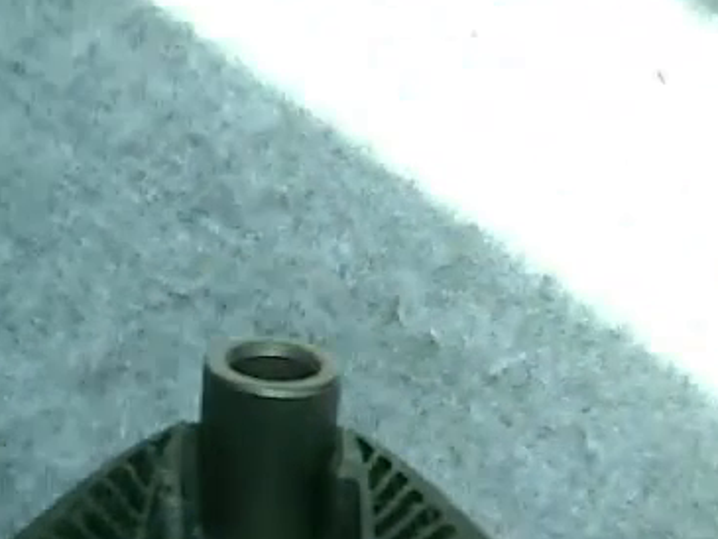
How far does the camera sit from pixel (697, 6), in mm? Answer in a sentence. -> From the lens, pixel (697, 6) is about 228 mm away.
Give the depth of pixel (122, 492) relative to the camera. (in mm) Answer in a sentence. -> The range from the camera to pixel (122, 492) is 109 mm.
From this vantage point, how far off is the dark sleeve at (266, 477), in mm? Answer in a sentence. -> The distance between the camera and the dark sleeve at (266, 477) comes out to 116 mm.
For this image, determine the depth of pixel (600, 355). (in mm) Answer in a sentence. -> Pixel (600, 355) lies at roughly 235 mm from the camera.
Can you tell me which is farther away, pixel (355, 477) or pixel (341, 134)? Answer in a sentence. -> Of pixel (355, 477) and pixel (341, 134), the camera is farther from pixel (341, 134).
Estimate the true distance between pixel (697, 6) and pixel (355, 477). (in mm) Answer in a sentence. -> Pixel (355, 477) lies at a distance from pixel (697, 6) of about 167 mm.
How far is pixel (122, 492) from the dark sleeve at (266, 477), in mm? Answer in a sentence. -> Pixel (122, 492) and the dark sleeve at (266, 477) sit about 19 mm from each other.
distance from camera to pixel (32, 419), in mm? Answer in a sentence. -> From where the picture was taken, pixel (32, 419) is about 229 mm away.
